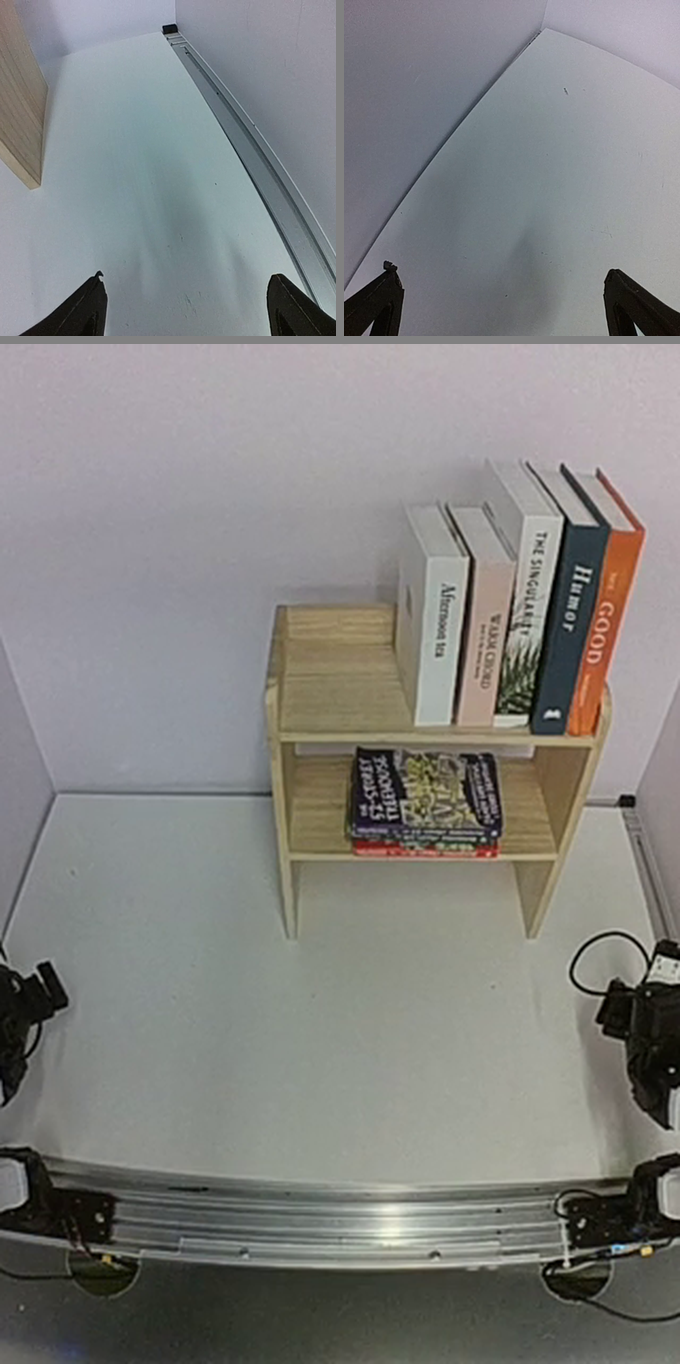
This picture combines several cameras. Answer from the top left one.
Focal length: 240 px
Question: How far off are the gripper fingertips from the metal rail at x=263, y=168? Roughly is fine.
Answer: roughly 7 in

